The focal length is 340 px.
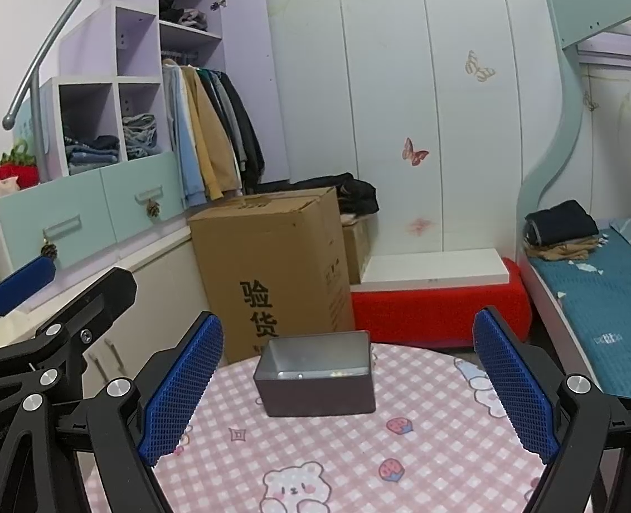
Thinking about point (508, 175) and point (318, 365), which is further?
point (508, 175)

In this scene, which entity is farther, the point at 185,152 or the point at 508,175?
the point at 508,175

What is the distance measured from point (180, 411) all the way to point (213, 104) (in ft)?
4.830

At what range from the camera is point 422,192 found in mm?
1590

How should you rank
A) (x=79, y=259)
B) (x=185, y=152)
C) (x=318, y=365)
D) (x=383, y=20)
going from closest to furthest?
(x=318, y=365)
(x=79, y=259)
(x=185, y=152)
(x=383, y=20)

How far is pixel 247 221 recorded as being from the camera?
1.047 m

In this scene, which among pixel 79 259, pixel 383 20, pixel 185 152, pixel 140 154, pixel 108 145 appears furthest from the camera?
pixel 383 20

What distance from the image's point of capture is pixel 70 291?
78.4 centimetres

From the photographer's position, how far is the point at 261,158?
5.305 feet

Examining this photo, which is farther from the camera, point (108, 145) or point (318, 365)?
point (108, 145)

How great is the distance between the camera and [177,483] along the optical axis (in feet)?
1.062

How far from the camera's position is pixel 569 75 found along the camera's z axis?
1.107m

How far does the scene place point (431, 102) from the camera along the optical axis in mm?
1414

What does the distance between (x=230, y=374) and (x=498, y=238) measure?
4.888 feet

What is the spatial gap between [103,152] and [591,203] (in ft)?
6.880

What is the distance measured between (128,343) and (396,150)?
137.2cm

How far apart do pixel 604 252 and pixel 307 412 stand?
1.491 m

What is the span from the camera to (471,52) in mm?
1258

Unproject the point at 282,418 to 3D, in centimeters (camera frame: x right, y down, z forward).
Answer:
(-4.7, 21.5, 42.1)

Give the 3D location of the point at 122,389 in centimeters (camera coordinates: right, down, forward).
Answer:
(-5.1, 3.6, 7.6)

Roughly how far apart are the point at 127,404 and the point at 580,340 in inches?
43.49

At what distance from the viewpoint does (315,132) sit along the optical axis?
63.97 inches

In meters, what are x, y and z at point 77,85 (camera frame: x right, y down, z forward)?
(-0.747, -0.493, 0.771)
